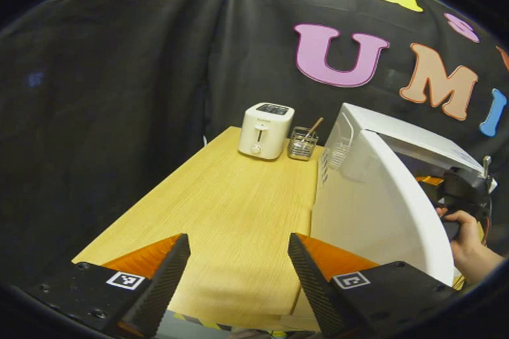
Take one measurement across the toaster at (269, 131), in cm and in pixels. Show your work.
Actual size ~ 12.6 cm
Edges: (241, 124), (286, 136)
Size in the image = sqrt((286 - 241)**2 + (136 - 124)**2) = 47 px
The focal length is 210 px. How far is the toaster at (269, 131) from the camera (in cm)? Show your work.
Depth = focal length * actual size / size in the image = 210 * 12.6 / 47 = 56.3 cm
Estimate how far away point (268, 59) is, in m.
0.634
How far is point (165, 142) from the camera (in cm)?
63.3
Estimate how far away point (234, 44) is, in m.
0.621
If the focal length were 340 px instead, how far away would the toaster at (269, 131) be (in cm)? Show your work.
Depth = focal length * actual size / size in the image = 340 * 12.6 / 47 = 91.1 cm
